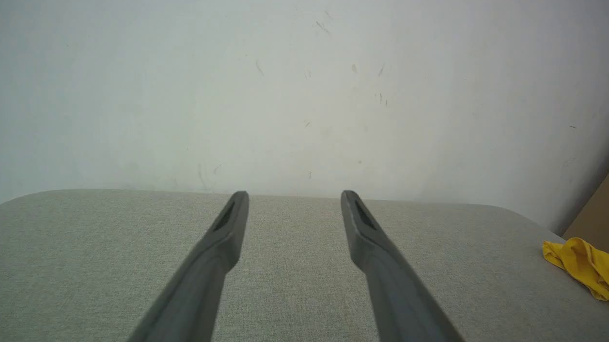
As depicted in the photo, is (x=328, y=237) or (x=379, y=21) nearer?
(x=328, y=237)

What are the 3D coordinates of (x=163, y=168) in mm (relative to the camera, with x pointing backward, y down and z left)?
(-552, -6, 332)

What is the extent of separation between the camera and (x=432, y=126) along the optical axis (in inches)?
23.77

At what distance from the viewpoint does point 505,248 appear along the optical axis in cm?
37.2

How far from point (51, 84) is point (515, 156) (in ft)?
3.80

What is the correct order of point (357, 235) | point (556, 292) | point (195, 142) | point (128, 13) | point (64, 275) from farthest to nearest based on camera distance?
point (195, 142), point (128, 13), point (556, 292), point (64, 275), point (357, 235)

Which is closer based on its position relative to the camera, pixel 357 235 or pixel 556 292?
pixel 357 235

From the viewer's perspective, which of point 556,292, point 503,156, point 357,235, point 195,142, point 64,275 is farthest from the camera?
point 503,156

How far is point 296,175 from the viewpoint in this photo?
0.61 m

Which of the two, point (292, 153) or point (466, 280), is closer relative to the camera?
point (466, 280)

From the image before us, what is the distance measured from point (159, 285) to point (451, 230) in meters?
0.42

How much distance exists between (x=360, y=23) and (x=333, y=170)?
0.34 meters

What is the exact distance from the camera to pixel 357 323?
0.23 metres

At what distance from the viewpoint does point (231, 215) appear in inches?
3.40

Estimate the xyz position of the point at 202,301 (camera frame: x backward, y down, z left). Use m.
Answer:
(-0.061, 0.033, 0.026)

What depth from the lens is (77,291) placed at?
22.4 centimetres

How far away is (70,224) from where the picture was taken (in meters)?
0.31

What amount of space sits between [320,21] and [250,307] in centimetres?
48.9

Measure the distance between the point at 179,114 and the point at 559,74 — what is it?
0.95 metres

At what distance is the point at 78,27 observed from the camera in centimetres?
39.8

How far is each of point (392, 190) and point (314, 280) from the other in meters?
0.48

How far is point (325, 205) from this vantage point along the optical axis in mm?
424

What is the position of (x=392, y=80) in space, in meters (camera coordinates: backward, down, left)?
(-0.531, -0.204, -0.198)
